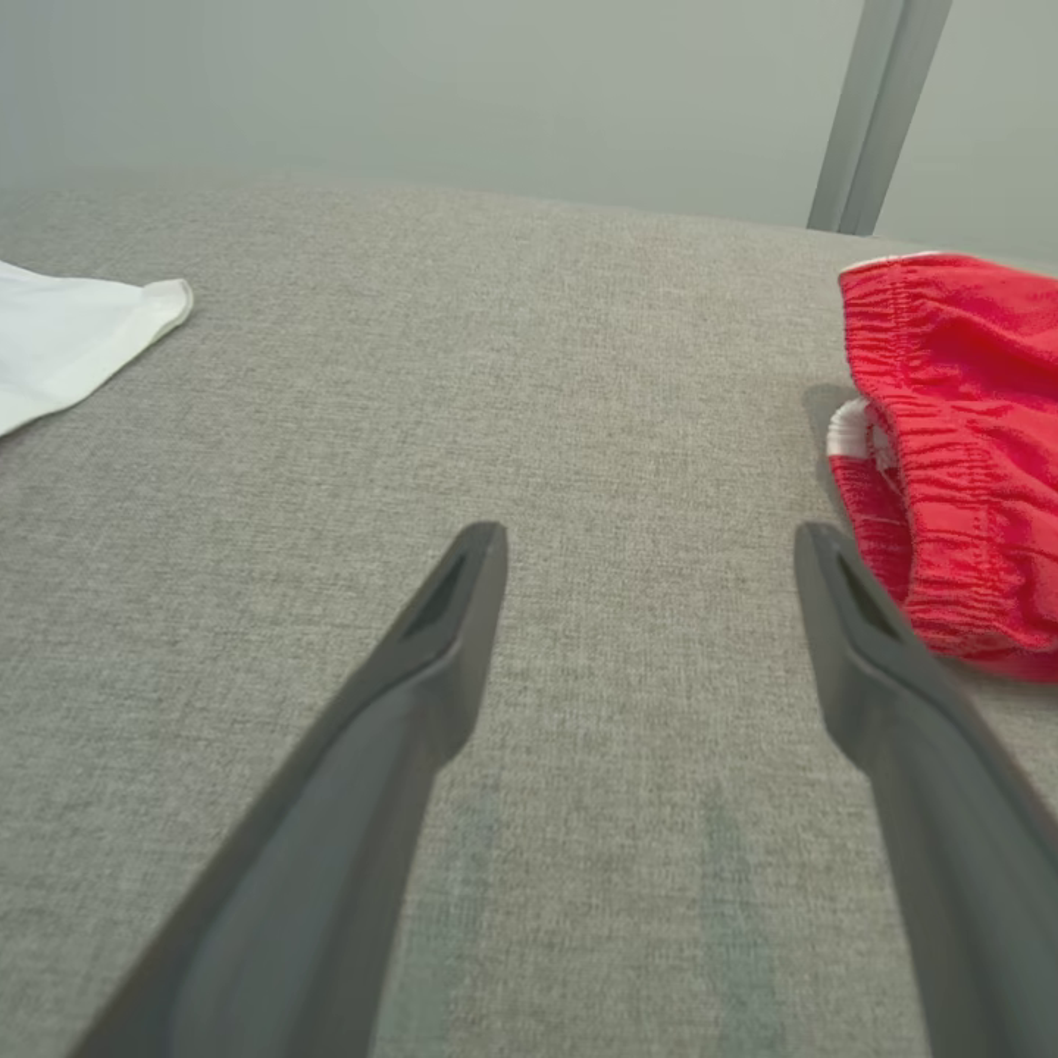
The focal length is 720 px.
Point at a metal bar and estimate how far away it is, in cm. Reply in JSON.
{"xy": [886, 49], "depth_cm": 58.8}
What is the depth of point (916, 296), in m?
0.208
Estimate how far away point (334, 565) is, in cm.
17.6
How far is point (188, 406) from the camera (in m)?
0.212
